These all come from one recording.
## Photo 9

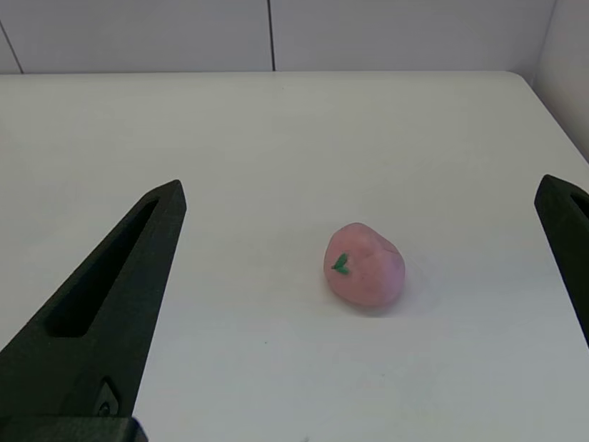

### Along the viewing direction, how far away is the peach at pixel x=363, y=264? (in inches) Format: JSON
{"estimate_in": 13.0}

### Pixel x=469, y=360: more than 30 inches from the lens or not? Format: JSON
{"estimate": false}

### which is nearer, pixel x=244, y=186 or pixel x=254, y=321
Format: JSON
{"estimate": "pixel x=254, y=321"}

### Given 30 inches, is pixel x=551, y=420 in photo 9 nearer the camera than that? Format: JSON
{"estimate": true}

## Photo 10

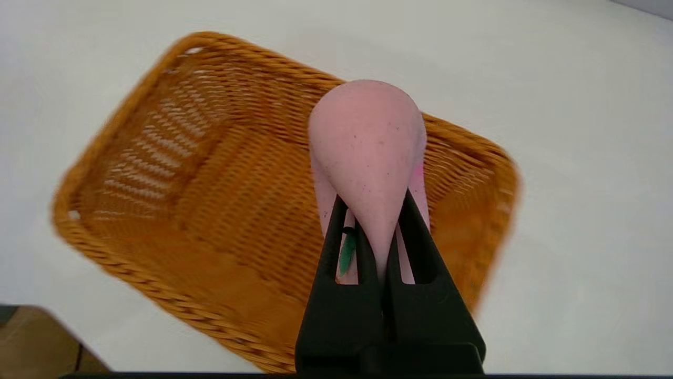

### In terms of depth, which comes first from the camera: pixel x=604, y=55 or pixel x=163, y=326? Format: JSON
{"estimate": "pixel x=163, y=326"}

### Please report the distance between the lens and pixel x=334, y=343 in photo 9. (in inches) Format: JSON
{"estimate_in": 13.1}

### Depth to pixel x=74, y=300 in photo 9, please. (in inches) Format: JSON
{"estimate_in": 3.4}

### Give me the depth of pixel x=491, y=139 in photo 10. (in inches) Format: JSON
{"estimate_in": 13.9}

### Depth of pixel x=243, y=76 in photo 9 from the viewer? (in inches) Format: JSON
{"estimate_in": 28.1}

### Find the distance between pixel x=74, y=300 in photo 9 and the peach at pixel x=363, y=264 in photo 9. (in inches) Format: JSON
{"estimate_in": 10.3}

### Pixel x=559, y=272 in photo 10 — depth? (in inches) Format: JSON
{"estimate_in": 11.7}

